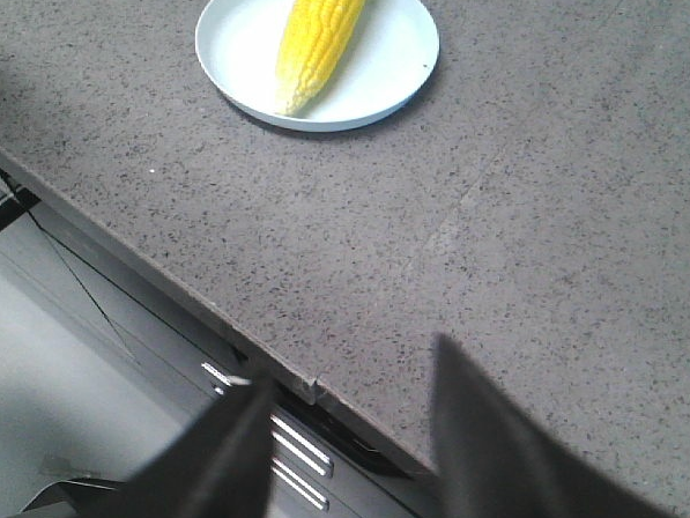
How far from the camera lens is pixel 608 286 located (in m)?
0.352

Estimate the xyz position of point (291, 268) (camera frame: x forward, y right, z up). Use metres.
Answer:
(0.348, -0.033, -0.006)

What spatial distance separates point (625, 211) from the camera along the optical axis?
0.382 m

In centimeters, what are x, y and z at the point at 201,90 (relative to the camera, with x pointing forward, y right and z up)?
(42.2, -10.7, 12.5)

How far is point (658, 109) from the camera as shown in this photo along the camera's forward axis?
0.434 metres

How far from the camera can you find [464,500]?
95 mm

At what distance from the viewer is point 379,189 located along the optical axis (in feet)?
1.256

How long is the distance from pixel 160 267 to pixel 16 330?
106.0 cm

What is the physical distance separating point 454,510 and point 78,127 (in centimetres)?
38.5

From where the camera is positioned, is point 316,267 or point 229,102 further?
point 229,102

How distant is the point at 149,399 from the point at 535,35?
0.997 meters

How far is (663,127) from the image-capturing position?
0.424 metres

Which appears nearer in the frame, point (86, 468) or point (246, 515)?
point (246, 515)

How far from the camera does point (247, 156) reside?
1.285 ft

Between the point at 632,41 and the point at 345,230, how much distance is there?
312mm

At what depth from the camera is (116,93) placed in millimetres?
417

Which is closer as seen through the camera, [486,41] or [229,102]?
[229,102]

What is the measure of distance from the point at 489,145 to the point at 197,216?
0.211m

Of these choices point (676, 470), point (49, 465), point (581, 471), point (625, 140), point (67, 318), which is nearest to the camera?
point (581, 471)

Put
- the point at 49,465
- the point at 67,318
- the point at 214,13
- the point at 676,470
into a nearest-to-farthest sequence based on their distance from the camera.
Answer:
the point at 676,470
the point at 214,13
the point at 49,465
the point at 67,318

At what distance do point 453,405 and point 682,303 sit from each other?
0.312 m

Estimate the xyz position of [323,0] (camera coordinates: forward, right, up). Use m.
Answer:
(0.402, -0.016, 0.184)

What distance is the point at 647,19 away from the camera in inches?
19.38
